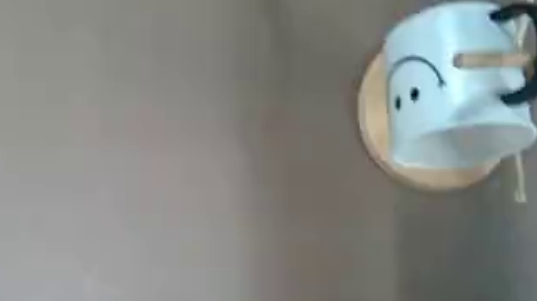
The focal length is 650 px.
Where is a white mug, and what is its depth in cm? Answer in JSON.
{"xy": [455, 116], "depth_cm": 40.4}
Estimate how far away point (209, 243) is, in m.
0.62
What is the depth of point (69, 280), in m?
0.62
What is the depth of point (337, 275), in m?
0.62
